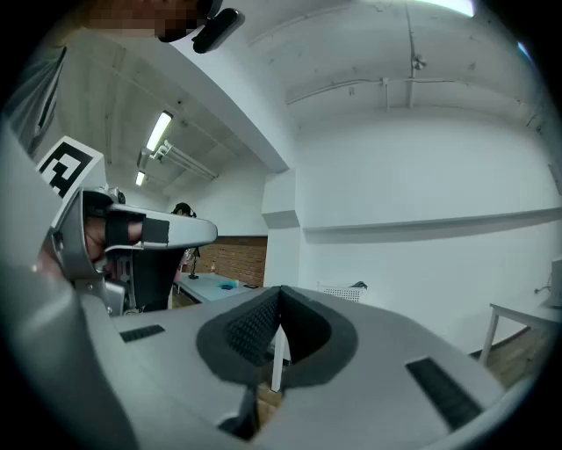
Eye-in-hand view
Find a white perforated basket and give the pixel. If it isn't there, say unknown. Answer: (x=343, y=291)
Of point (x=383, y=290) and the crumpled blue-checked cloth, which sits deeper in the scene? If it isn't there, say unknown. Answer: unknown
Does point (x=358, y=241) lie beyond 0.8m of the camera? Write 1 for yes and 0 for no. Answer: 1
